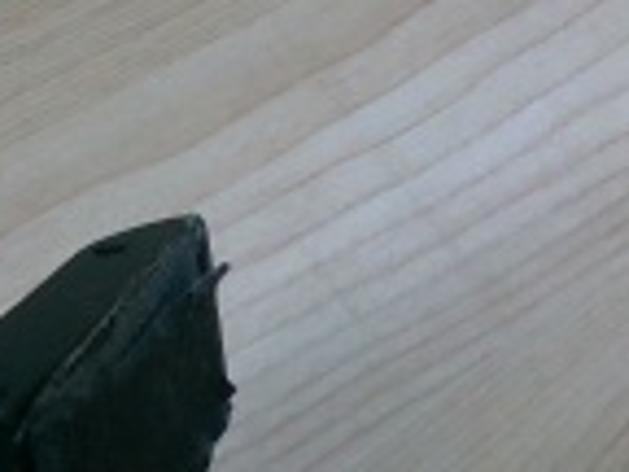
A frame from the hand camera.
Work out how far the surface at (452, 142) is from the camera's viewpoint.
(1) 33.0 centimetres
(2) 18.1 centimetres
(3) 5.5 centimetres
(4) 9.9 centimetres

2

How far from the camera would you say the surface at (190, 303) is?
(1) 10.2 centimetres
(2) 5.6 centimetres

1

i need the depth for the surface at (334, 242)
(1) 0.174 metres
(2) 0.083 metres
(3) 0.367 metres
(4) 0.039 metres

1

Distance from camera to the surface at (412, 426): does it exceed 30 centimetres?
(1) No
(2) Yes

1

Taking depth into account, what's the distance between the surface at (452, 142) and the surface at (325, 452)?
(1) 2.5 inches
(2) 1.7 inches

1

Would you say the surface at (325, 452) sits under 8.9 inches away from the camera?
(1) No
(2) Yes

2

